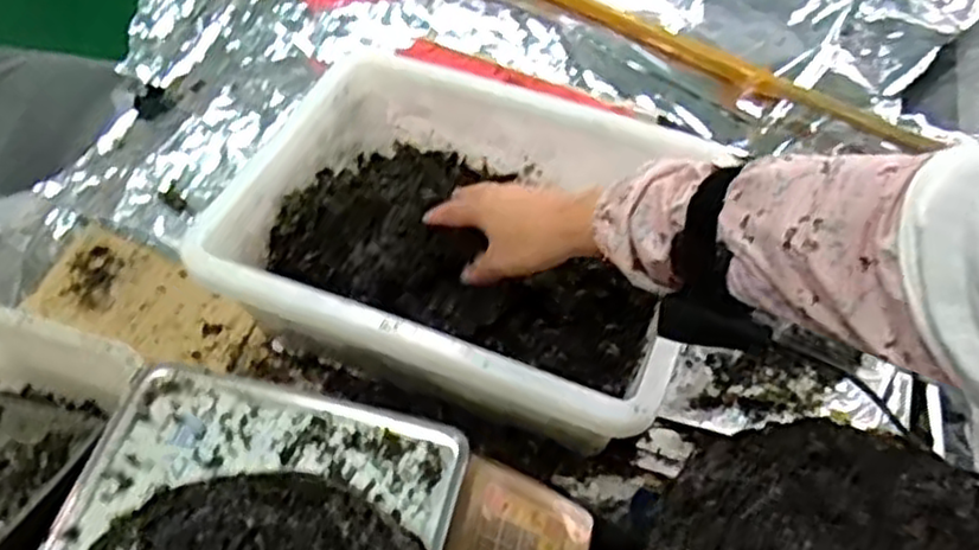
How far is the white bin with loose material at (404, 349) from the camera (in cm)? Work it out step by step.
Opposite edges: (201, 212), (678, 356)
True span: about 41.1 cm
Apparent span = sqrt((678 - 201)^2 + (356 - 212)^2) = 498 px
Focal length: about 830 px
Depth = focal length * true span / apparent span = 830 * 41.1 / 498 = 68.5 cm
